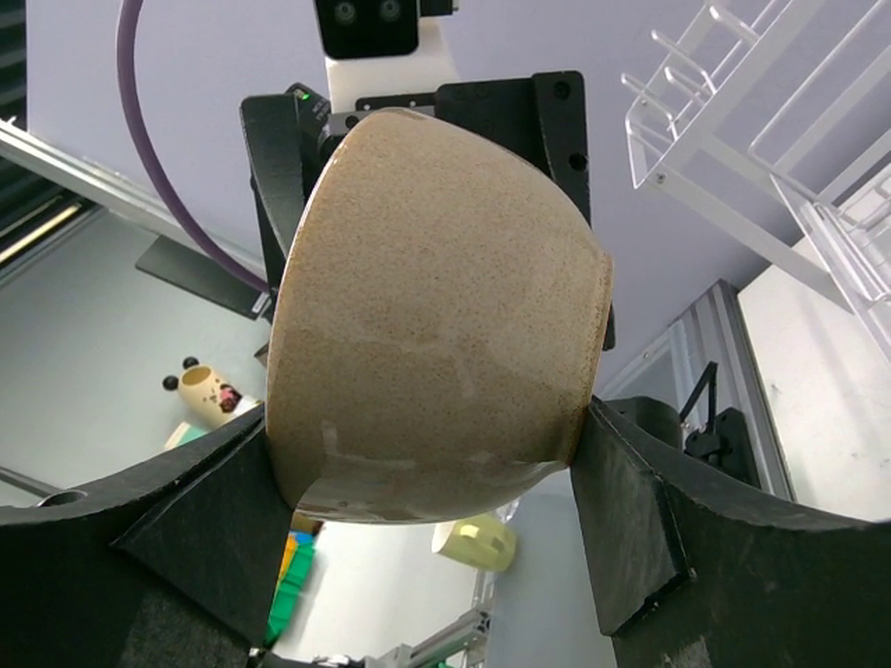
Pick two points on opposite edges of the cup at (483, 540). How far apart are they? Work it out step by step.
Physical span ≈ 12.6 cm
Edge pixels: (435, 529), (516, 549)
Span in pixels = sqrt((516 - 435)^2 + (549 - 529)^2) = 83 px
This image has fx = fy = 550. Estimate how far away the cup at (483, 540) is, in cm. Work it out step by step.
Distance from the camera = focal length * physical span / span in pixels = 550 * 12.6 / 83 = 83.5 cm
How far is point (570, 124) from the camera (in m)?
0.218
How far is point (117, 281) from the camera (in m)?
2.810
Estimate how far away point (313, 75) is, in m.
0.595
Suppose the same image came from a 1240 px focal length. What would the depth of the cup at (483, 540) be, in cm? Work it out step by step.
Distance from the camera = focal length * physical span / span in pixels = 1240 * 12.6 / 83 = 188.2 cm
